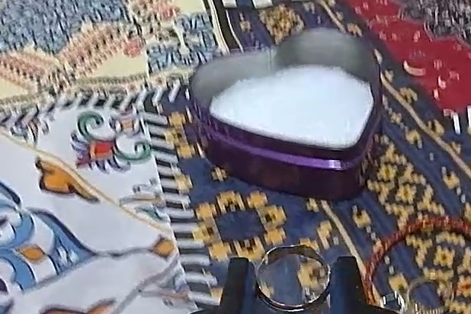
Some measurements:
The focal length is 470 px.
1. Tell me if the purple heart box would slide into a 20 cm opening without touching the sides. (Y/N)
Y
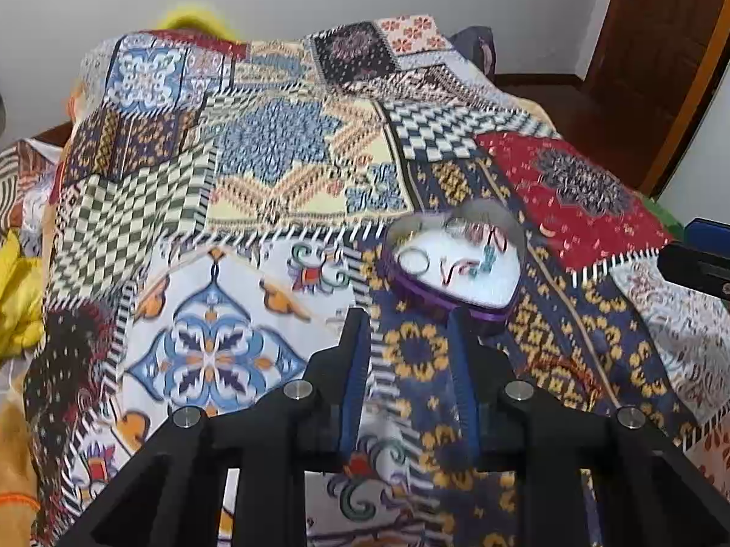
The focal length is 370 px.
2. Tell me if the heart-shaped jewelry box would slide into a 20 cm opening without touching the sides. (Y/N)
Y
